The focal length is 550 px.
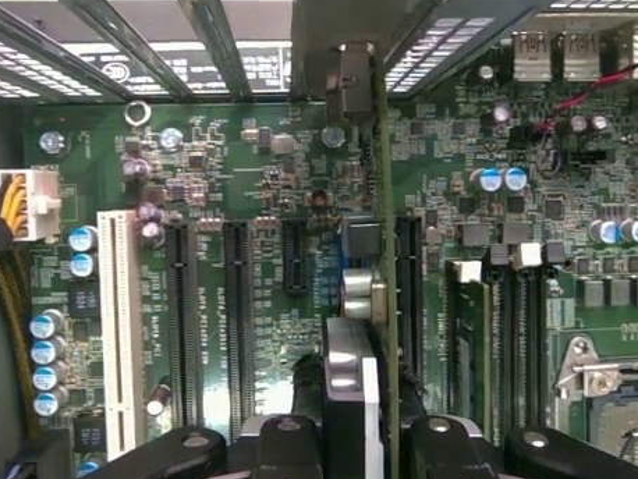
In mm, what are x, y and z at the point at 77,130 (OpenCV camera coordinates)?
(-86, -39, 193)

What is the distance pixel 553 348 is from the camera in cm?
20.9

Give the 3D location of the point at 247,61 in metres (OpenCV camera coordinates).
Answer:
(-0.026, -0.065, 0.197)

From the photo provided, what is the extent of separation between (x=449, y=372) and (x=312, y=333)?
0.053m

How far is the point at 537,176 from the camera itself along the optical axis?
204 mm

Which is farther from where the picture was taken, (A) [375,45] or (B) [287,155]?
(B) [287,155]

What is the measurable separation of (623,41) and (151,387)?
0.203m

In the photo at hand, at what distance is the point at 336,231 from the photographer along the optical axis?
20.1 cm

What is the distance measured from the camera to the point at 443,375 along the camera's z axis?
207 mm

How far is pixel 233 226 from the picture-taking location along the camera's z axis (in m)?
0.196

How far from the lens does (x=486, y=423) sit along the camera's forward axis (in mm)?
199

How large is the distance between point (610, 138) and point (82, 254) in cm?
19.8

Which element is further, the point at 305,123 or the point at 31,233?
the point at 305,123

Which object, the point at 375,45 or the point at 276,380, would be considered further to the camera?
the point at 276,380

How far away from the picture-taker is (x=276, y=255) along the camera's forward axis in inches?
7.92

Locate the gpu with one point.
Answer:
(385, 222)

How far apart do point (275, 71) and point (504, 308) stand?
12.2 centimetres

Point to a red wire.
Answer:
(633, 67)

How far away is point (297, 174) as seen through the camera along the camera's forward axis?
199mm
